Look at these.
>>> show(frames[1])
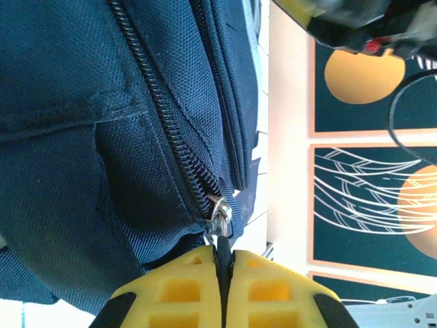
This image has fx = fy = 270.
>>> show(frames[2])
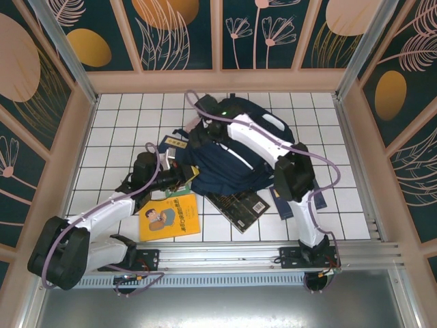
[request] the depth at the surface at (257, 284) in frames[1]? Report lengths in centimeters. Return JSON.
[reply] {"answer_cm": 7.1}
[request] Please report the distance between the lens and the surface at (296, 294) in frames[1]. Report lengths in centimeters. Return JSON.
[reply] {"answer_cm": 6.4}
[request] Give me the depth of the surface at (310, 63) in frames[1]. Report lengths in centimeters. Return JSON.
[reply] {"answer_cm": 73.1}
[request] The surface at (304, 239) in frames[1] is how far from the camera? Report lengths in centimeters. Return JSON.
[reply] {"answer_cm": 75.1}
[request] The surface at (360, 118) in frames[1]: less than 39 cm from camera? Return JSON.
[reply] {"answer": false}
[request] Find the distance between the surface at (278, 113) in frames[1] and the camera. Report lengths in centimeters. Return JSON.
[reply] {"answer_cm": 76.7}
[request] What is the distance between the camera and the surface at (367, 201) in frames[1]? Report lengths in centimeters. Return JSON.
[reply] {"answer_cm": 68.6}
